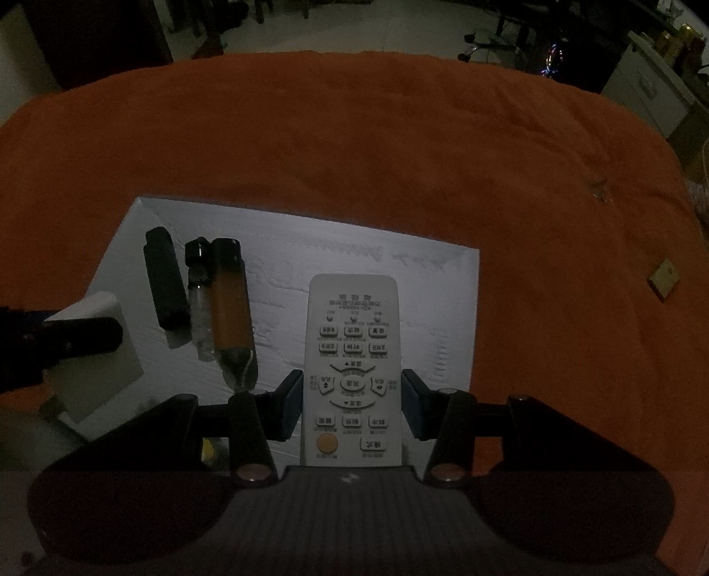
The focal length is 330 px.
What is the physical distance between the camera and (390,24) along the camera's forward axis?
1484mm

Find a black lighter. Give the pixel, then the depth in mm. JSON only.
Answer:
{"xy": [164, 284], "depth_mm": 235}

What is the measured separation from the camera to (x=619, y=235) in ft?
1.111

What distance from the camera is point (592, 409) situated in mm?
268

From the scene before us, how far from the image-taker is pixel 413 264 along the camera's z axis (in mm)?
270

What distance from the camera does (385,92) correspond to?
1.377ft

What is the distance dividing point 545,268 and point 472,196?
0.116 meters

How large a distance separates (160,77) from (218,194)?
0.453 metres

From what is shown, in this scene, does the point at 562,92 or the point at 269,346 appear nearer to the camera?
the point at 269,346

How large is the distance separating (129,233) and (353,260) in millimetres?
245

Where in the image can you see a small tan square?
[664,277]

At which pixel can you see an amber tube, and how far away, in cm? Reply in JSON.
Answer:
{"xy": [228, 301], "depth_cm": 23.4}

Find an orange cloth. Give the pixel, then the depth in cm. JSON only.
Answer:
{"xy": [355, 155], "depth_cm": 37.0}

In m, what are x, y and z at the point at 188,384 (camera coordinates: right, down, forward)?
(-0.135, 0.061, 0.233)

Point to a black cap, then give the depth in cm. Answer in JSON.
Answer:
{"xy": [198, 252], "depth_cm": 24.1}

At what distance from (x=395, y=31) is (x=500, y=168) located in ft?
5.889

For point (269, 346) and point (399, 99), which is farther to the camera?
point (399, 99)

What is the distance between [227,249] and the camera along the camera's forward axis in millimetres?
246

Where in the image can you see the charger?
[94,360]

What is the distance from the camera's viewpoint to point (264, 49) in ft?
4.508

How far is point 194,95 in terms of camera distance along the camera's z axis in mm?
434

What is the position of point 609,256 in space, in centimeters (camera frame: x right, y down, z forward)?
(31.4, -6.5, 32.7)

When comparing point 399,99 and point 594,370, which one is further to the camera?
point 399,99
